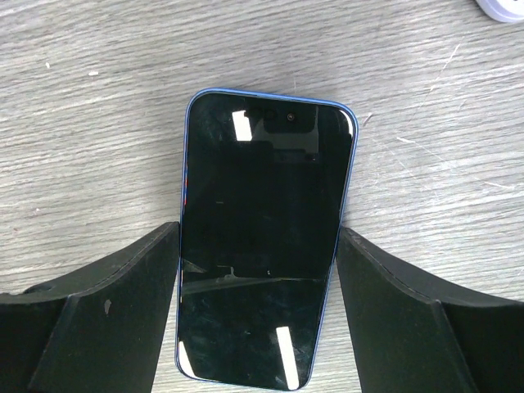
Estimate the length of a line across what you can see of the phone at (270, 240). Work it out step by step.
Physical span ≈ 7.1 cm
Opposite edges: (180, 230), (337, 249)
Apparent span = √((337 − 180)² + (249 − 230)²) = 158 px
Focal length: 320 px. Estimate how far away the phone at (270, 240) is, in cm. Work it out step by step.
Depth = focal length × physical span / apparent span = 320 × 7.1 / 158 = 14.4 cm
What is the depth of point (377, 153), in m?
0.14
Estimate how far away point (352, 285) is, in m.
0.12
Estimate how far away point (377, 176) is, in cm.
14.5
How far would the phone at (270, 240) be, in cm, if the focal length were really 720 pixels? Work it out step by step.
Depth = focal length × physical span / apparent span = 720 × 7.1 / 158 = 32.4 cm
